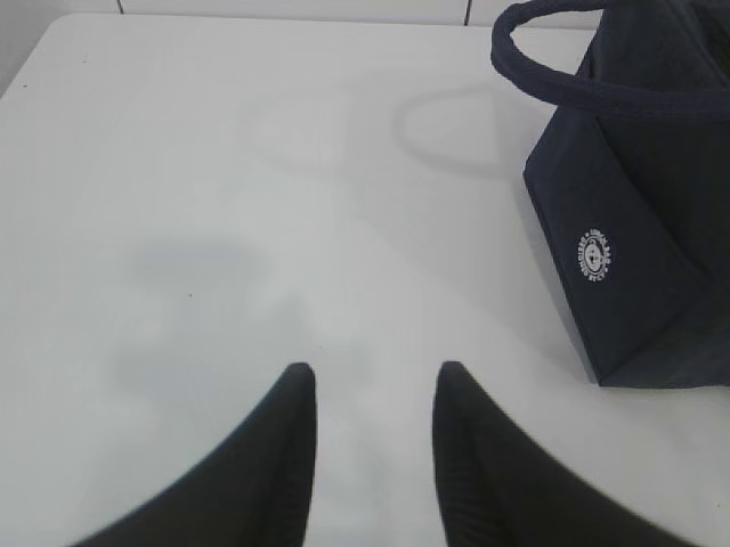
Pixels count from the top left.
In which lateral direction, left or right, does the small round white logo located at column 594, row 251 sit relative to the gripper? To bring the tool in line with the small round white logo located at column 594, row 251, nudge it right.
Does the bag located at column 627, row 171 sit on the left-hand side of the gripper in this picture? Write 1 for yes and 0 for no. 0
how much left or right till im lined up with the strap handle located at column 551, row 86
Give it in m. Taken left-right from the claw, the strap handle located at column 551, row 86 is located 0.073 m to the right.
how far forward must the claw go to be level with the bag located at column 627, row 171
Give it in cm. The bag located at column 627, row 171 lies ahead of the gripper tips, along the gripper axis, by 14.6 cm.
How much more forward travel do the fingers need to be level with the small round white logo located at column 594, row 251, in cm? Looking down the gripper's axis, the fingertips are behind the small round white logo located at column 594, row 251 by 16.0 cm.
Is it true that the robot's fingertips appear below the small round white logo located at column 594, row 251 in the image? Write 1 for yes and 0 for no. 1.
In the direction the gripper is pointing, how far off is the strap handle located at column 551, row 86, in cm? Measured along the approach axis, the fingertips are short of the strap handle located at column 551, row 86 by 13.8 cm.
